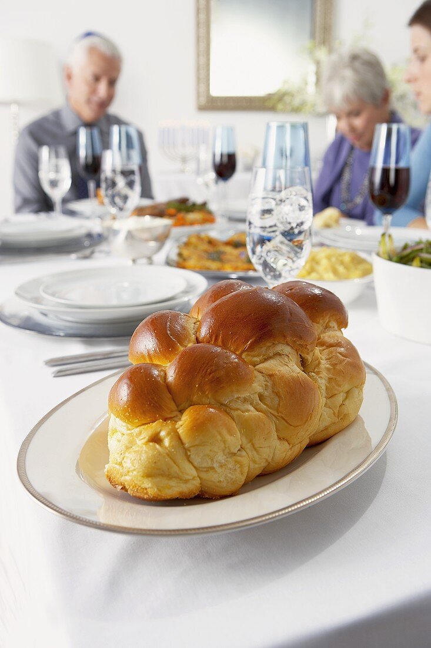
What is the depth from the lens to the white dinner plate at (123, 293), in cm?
84.7
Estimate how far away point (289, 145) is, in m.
1.06
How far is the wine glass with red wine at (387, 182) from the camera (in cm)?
120.8
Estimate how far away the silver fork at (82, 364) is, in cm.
77.4
